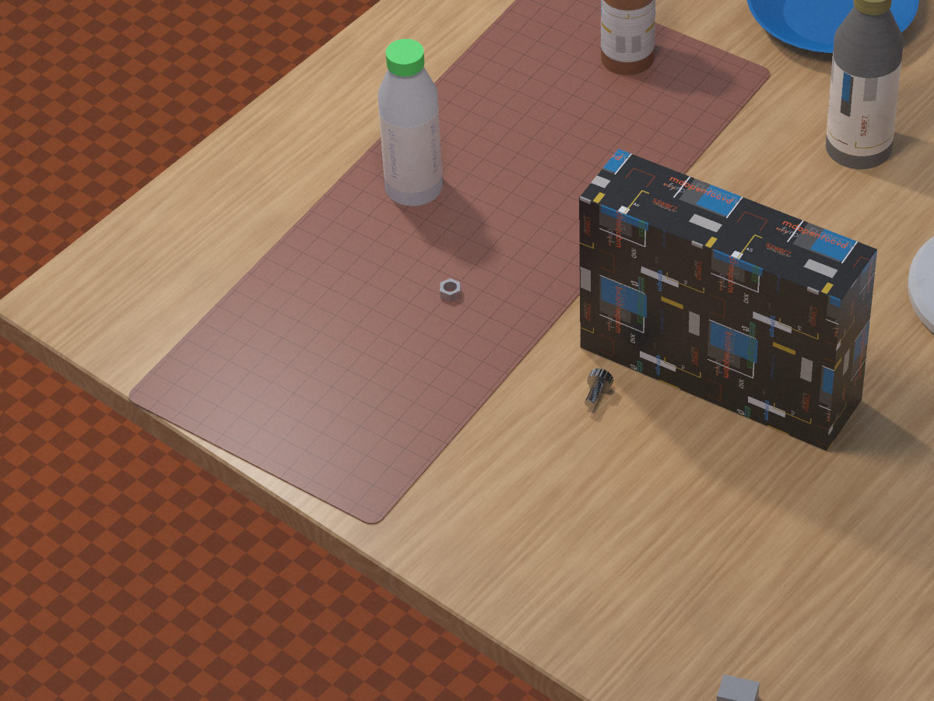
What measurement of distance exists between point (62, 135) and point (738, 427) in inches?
71.89

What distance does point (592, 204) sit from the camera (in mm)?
2080

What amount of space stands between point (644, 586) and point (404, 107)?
44.8cm

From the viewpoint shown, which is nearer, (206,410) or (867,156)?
(206,410)

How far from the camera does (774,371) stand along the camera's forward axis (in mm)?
2096

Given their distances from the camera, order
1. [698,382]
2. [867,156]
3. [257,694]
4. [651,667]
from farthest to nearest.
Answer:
[257,694] > [867,156] > [698,382] > [651,667]

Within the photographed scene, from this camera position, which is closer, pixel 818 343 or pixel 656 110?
pixel 818 343

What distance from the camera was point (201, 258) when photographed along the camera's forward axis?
228.6 centimetres

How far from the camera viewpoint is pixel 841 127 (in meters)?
2.30

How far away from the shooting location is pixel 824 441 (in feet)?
6.95

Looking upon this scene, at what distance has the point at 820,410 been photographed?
2096mm

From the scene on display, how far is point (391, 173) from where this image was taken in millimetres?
2297

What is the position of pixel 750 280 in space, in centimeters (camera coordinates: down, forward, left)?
(-5.1, 204.1, -20.5)

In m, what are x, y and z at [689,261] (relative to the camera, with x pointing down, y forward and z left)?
(-0.065, 2.064, -0.163)

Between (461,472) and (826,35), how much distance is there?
57.2cm

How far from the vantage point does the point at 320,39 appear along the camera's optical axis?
3887mm

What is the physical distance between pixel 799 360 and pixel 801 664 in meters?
0.23
